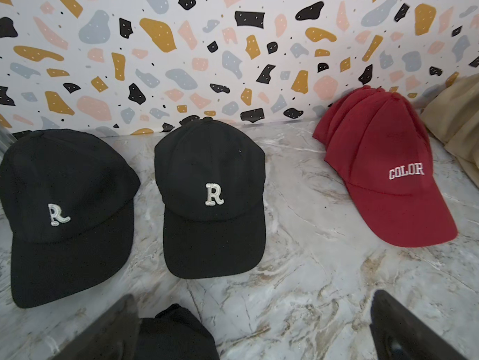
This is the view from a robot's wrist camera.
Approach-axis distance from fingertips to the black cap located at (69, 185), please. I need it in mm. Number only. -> 224
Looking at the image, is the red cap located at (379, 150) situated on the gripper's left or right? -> right
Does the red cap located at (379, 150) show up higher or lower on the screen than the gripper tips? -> Higher.
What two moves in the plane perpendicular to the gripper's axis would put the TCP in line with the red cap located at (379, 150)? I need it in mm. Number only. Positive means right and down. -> 207, 56
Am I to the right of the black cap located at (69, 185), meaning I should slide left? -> Yes.
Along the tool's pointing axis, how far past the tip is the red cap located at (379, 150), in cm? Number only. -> 29
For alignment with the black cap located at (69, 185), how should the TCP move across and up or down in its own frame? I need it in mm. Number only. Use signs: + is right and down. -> -259, 77
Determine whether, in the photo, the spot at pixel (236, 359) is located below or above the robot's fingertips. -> Below.
